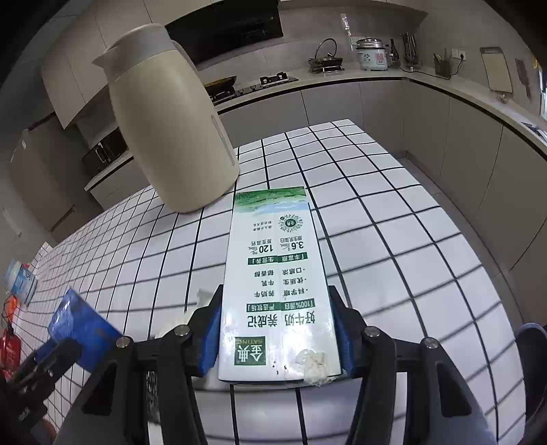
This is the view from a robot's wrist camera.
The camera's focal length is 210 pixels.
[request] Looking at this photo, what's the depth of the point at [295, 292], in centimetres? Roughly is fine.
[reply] 10 centimeters
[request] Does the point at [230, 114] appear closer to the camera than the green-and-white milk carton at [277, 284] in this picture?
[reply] no
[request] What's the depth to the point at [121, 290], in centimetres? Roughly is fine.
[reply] 21 centimeters
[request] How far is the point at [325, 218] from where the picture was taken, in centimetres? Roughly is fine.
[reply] 20 centimeters
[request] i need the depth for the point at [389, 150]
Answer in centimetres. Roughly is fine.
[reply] 153 centimeters
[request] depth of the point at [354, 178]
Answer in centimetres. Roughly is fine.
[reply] 22 centimeters
